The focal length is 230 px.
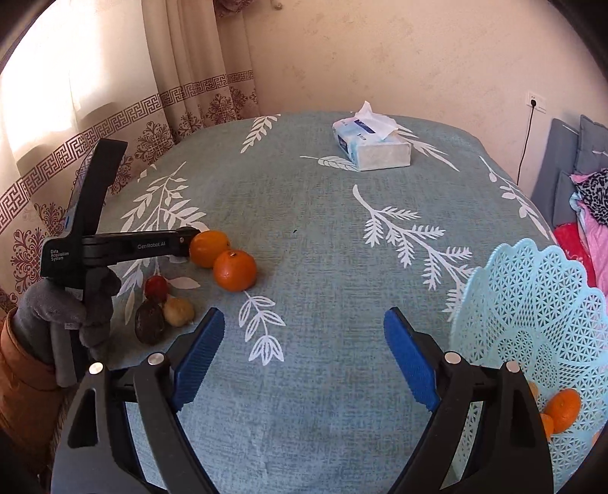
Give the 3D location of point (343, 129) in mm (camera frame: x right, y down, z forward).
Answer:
(71, -202, 352)

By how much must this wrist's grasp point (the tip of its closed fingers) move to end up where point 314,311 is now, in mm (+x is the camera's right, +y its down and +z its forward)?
(10, 14, 57)

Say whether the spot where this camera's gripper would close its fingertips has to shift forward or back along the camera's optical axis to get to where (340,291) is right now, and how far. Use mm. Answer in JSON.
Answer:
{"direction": "forward", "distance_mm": 68}

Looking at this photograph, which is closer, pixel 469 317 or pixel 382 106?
pixel 469 317

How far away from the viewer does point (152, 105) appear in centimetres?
44.0

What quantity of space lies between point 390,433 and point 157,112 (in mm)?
754

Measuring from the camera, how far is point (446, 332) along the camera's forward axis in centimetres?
15.4

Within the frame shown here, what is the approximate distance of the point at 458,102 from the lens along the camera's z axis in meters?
0.766

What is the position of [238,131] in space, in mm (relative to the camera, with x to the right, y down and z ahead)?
(-149, -279, 491)

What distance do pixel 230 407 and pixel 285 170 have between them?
12.44 inches

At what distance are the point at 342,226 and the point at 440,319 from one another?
0.140m

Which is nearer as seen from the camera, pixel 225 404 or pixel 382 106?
pixel 225 404

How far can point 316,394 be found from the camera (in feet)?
0.453

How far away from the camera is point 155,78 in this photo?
417 mm

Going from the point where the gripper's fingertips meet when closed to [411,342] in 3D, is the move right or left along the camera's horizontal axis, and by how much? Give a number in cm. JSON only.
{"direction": "right", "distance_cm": 4.3}

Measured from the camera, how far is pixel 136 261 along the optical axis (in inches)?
9.95

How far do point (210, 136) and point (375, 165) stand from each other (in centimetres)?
41.4

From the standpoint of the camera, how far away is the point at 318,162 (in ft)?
1.160

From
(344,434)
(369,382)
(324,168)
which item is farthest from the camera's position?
(324,168)

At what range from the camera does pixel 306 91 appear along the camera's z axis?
938 mm

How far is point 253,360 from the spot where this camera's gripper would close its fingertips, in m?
0.069

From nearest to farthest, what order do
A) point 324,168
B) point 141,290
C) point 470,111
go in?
point 141,290
point 324,168
point 470,111

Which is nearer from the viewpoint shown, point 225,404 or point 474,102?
point 225,404

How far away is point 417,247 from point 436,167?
19.6cm

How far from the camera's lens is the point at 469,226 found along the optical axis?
228 mm

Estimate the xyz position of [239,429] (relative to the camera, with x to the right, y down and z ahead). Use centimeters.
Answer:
(-4.2, 12.4, 12.1)

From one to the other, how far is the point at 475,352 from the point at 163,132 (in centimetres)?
76.0
